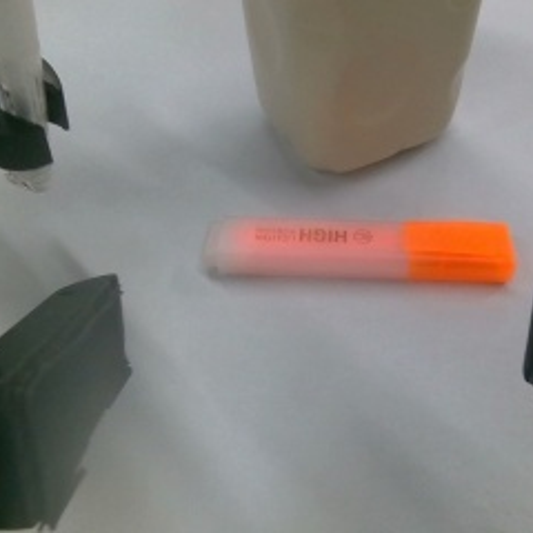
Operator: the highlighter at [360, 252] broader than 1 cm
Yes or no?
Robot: yes
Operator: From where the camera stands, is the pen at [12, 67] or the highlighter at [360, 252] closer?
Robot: The pen is nearer the lens.
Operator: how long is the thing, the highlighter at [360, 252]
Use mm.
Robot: Around 118 mm long.
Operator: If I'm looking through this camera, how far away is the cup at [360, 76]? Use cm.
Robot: 18.3 cm, roughly.
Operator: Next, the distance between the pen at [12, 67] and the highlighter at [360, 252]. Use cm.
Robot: It's about 12.8 cm.
